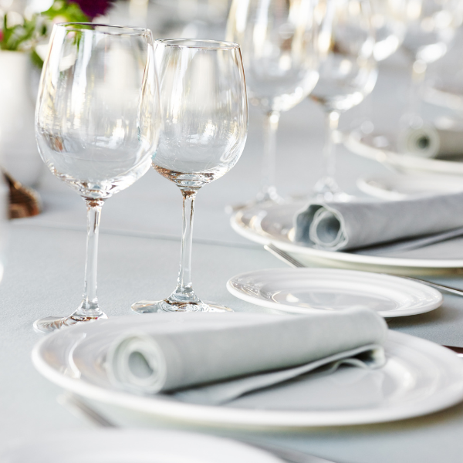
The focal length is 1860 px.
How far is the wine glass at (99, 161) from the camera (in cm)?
129.6
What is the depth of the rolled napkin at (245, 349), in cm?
120.0
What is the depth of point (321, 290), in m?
1.41
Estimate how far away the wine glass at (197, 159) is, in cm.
136.1
